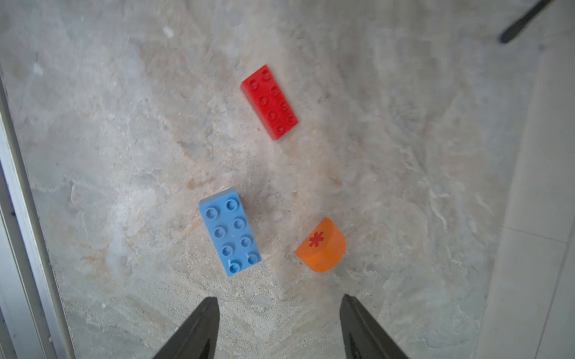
The spot at (x=448, y=146) has a depth from the camera of 12.9in.
The vector from the spot at (x=407, y=234) to the spot at (x=299, y=196) has a length of 8.2in.
The photo places the spot at (x=407, y=234) at a depth of 13.2in.
